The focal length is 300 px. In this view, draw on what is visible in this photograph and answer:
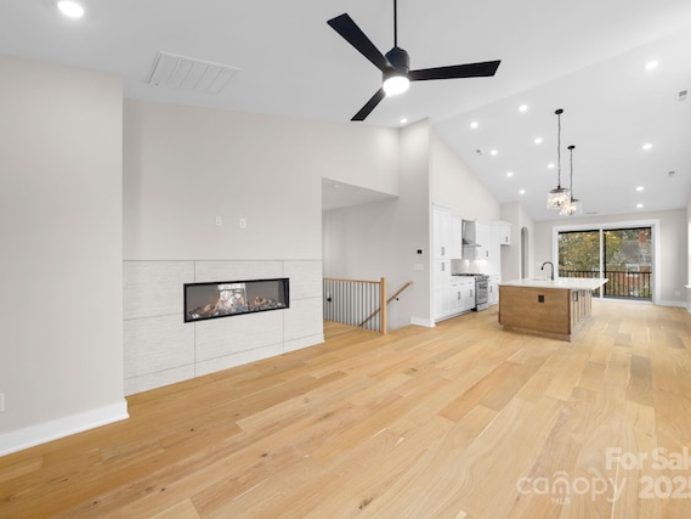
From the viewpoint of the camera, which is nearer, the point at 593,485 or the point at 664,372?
the point at 593,485

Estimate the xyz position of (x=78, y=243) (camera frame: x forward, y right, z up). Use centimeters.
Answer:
(241, -214, 13)

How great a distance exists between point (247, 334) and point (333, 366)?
113cm

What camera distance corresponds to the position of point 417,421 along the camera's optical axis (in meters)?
2.41

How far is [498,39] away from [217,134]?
3.16 metres

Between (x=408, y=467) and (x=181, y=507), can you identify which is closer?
(x=181, y=507)

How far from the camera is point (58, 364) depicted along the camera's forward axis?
2336 millimetres

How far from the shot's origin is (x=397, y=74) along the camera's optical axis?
7.08 ft

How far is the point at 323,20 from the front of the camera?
2476 millimetres

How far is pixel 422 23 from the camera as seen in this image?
2723 millimetres

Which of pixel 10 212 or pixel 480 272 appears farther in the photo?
pixel 480 272

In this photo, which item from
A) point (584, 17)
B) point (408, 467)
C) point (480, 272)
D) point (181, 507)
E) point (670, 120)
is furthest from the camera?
point (480, 272)

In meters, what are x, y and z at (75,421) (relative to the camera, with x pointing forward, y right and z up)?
(2.39, -2.14, -1.28)

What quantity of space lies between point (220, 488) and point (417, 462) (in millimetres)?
1186

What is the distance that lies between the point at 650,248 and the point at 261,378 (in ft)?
36.8

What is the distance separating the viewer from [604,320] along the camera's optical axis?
628 cm

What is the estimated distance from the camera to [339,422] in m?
2.41

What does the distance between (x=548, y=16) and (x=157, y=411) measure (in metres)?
5.03

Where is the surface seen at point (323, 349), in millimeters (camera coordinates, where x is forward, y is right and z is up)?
(4282, -310, -1269)

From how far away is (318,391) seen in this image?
9.68ft

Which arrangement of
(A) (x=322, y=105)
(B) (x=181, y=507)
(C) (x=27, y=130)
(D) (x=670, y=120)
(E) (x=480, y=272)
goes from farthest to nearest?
1. (E) (x=480, y=272)
2. (D) (x=670, y=120)
3. (A) (x=322, y=105)
4. (C) (x=27, y=130)
5. (B) (x=181, y=507)

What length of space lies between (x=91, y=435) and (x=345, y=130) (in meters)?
4.71

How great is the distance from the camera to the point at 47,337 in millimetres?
2299
